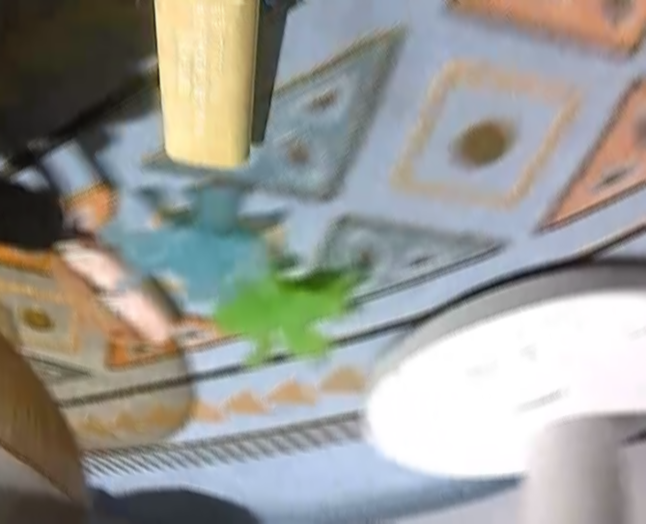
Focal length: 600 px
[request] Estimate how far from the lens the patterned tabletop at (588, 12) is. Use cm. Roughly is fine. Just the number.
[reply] 13
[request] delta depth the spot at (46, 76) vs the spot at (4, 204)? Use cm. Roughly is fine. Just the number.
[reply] 3
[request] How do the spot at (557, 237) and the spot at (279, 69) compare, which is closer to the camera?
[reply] spot at (279, 69)
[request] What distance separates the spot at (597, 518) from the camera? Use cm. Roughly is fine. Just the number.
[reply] 22
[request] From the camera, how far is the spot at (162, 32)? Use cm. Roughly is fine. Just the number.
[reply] 12
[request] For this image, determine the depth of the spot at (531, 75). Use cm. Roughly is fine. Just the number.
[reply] 15
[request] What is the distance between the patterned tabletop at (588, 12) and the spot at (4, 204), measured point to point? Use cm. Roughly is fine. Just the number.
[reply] 15
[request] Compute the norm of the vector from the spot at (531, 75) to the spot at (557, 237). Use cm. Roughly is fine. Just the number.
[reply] 6
